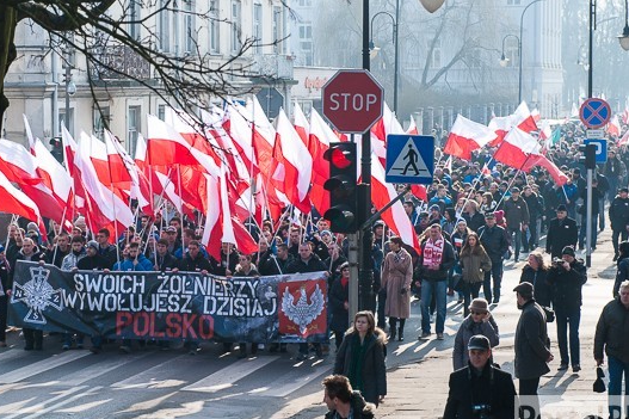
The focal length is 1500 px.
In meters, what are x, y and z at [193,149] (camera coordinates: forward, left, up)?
(21.13, 1.70, 0.84)

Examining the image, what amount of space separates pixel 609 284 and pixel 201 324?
989 cm

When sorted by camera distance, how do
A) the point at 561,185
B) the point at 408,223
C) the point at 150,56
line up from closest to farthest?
the point at 150,56, the point at 408,223, the point at 561,185

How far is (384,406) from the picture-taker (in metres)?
15.0

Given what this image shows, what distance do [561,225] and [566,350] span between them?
343 inches

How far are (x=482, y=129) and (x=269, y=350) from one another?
14784mm

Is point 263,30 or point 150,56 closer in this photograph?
point 150,56

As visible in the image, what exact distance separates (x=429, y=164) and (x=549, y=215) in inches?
686

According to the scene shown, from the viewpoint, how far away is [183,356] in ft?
61.2

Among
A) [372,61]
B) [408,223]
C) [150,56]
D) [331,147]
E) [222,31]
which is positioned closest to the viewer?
[150,56]

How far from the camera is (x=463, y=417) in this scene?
9.97 m

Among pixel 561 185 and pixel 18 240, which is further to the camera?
pixel 561 185

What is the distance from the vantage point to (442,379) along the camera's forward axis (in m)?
16.8

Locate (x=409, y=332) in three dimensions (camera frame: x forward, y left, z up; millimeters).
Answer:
(20740, -1323, -1704)

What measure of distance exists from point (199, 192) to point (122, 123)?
861 inches

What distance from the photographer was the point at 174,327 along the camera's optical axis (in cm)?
1868

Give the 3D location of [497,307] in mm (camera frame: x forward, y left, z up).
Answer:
(23127, -2824, -1514)

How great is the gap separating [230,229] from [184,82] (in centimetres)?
998

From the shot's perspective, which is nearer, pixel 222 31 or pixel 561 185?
pixel 561 185

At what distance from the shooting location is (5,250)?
19.8 m

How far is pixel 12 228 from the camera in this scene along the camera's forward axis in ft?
67.6

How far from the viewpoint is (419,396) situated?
15.6 metres

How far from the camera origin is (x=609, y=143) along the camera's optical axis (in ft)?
148
